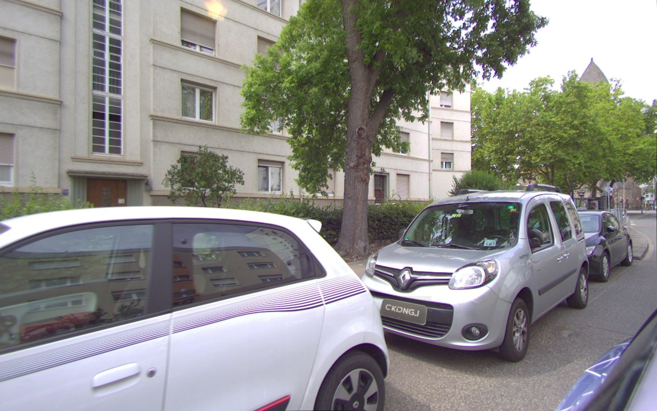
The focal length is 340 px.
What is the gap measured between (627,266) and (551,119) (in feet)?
131

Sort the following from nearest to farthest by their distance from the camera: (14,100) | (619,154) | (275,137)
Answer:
1. (14,100)
2. (275,137)
3. (619,154)

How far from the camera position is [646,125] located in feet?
171

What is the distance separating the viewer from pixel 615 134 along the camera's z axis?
42.7 metres

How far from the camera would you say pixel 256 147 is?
16800 millimetres

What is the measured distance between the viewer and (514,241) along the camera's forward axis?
371 cm

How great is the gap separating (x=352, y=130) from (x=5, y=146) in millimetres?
11309

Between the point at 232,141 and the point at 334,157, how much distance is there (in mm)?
6257

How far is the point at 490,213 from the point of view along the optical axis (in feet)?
21.7

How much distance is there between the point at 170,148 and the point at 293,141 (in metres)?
6.43

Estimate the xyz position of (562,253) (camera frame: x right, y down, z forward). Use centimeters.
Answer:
(306, 64, 437)

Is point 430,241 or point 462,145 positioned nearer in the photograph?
point 430,241

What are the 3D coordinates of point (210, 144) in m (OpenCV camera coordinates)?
(-5.12, -2.49, 15.28)

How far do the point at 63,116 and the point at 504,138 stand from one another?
4252 cm

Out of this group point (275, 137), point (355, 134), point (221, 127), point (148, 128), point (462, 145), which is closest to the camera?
point (355, 134)

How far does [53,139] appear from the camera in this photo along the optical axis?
11.7 meters

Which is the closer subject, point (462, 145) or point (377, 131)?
point (377, 131)

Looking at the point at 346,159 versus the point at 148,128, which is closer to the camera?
the point at 346,159

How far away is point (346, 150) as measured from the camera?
31.2 feet

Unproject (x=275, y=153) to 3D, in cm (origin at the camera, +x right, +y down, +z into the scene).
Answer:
(-251, -238, 1744)

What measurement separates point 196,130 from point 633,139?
56.3 m

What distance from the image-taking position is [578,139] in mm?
41404

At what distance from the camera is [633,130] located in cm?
5065
